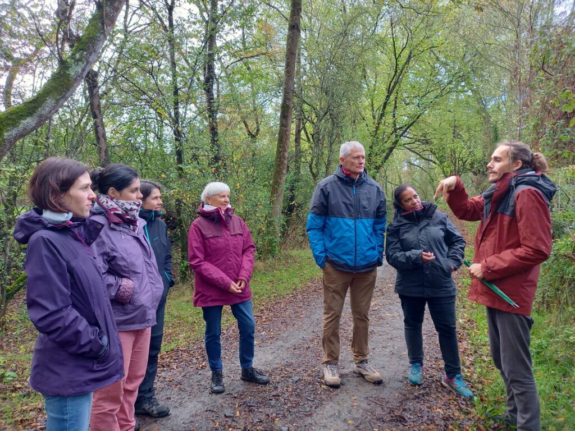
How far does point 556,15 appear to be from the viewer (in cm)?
511

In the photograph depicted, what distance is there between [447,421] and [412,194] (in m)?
2.17

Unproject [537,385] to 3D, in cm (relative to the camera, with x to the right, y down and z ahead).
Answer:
(262, 179, 365)

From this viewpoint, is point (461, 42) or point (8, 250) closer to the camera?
point (8, 250)

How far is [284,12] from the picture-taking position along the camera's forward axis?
47.3 ft

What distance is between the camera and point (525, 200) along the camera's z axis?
2.62 metres

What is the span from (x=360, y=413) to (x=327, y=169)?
10838 mm

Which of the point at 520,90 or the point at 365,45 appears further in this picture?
the point at 365,45

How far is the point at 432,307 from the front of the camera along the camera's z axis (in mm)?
3611

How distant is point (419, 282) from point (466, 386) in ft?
3.98

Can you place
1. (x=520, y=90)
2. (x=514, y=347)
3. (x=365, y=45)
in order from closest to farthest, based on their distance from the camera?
(x=514, y=347) → (x=520, y=90) → (x=365, y=45)

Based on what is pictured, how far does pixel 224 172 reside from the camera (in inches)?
346

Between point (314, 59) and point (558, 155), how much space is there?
876 cm

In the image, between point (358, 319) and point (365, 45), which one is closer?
point (358, 319)

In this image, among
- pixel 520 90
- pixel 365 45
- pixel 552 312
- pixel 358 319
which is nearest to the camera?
pixel 358 319

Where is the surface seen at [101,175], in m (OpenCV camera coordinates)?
(-1.59, -0.34, 2.99)

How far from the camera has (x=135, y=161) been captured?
878 centimetres

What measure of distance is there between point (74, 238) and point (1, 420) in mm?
2776

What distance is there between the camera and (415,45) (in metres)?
15.2

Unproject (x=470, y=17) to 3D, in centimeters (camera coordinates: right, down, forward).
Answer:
(696, -756, 1327)

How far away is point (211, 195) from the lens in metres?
3.86

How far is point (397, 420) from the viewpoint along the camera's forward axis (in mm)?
3188

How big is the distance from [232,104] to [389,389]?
7.59m
